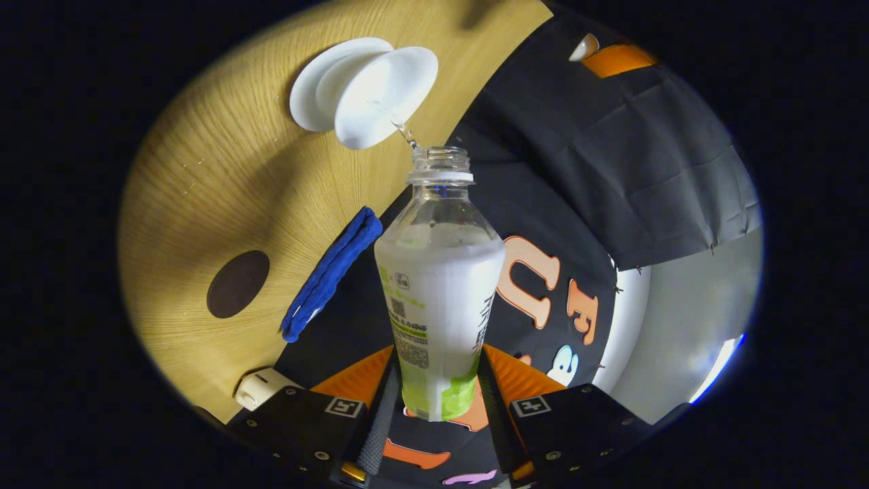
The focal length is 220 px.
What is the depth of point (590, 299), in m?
0.852
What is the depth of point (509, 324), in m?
0.604
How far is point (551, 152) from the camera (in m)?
0.695
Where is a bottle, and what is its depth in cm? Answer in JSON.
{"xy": [440, 292], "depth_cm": 8.2}
